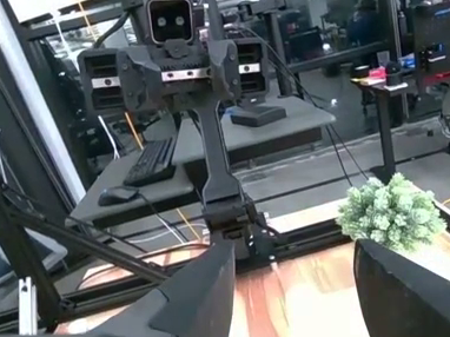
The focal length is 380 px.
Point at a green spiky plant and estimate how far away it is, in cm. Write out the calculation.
Location: (388, 212)
Opposite edges: (348, 198), (444, 225)
Span in the image = √((444 - 348)² + (225 - 198)²) = 100 px
True span ≈ 14.3 cm
Distance = focal length × true span / span in the image = 380 × 14.3 / 100 = 54.3 cm
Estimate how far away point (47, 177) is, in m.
2.963
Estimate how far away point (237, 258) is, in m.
0.695
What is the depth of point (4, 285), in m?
1.790
